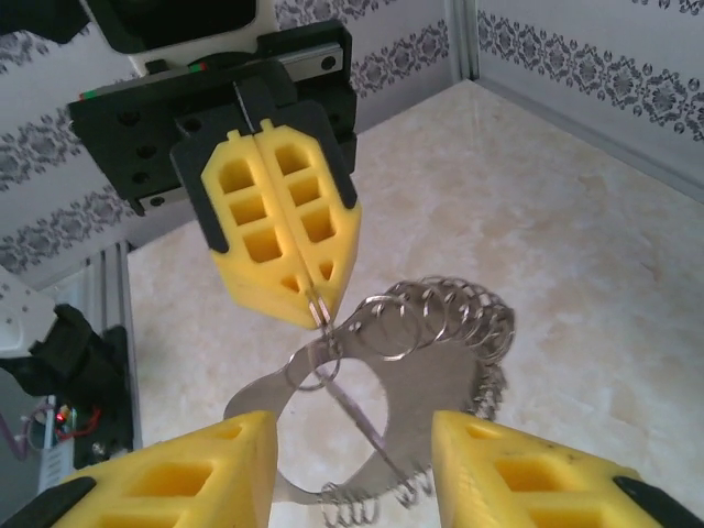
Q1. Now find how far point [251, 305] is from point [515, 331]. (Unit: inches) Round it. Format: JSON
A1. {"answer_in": 15}

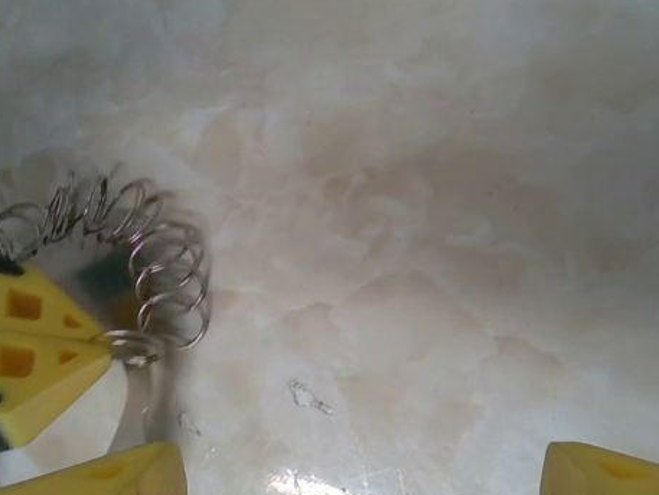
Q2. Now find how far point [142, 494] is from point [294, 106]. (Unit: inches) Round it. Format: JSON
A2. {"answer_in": 5}

